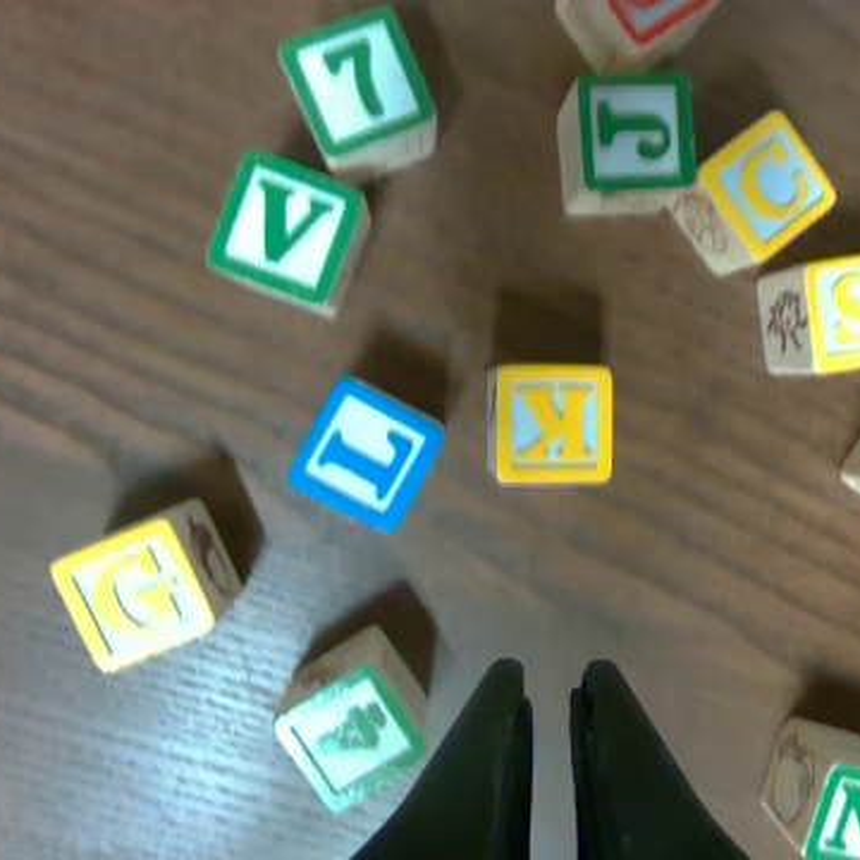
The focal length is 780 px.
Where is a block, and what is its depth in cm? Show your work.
Position in the image: (149, 586)
Edge pixels: (122, 529), (178, 645)
Size in the image = √((178 - 122)² + (645 - 529)²) = 129 px
Actual size ≈ 3.1 cm
Depth = focal length × actual size / size in the image = 780 × 3.1 / 129 = 18.7 cm
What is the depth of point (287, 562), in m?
0.221
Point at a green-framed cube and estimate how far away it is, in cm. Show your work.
Position in the image: (292, 228)
Edge pixels: (225, 208), (357, 258)
Size in the image = √((357 - 225)² + (258 - 208)²) = 141 px
Actual size ≈ 3.2 cm
Depth = focal length × actual size / size in the image = 780 × 3.2 / 141 = 17.7 cm
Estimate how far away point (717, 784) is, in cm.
24.7
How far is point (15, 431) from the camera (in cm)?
20.7
